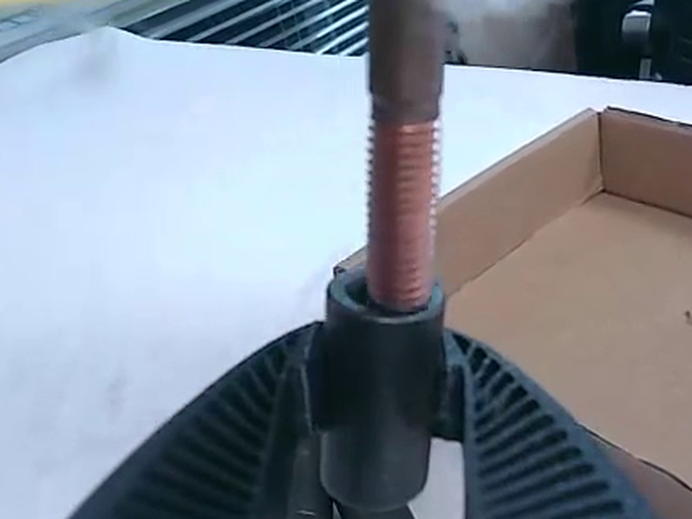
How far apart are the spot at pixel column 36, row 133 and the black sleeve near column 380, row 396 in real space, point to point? 45.7 centimeters
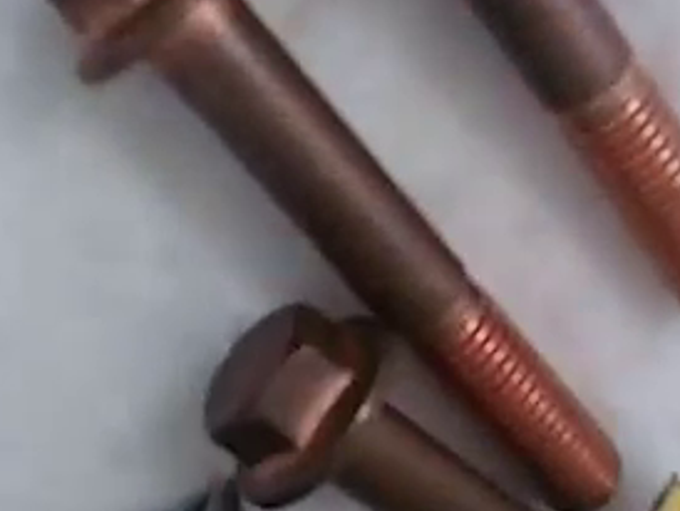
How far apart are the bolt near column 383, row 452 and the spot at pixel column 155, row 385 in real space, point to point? 2.4 centimeters
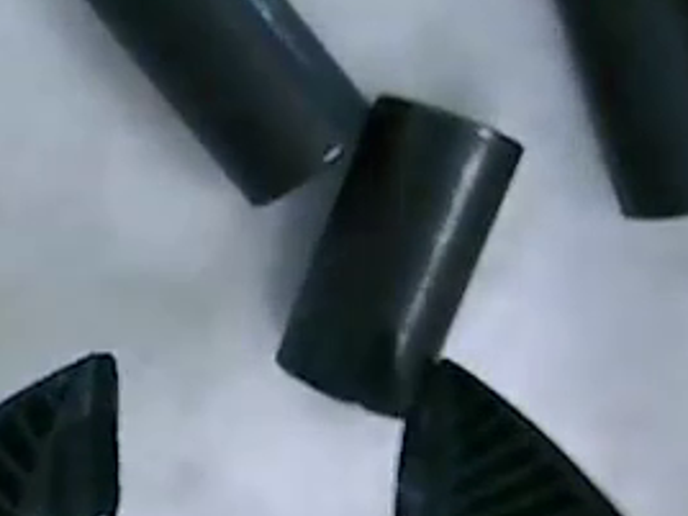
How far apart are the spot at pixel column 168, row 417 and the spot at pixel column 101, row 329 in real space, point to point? 1.4 centimeters
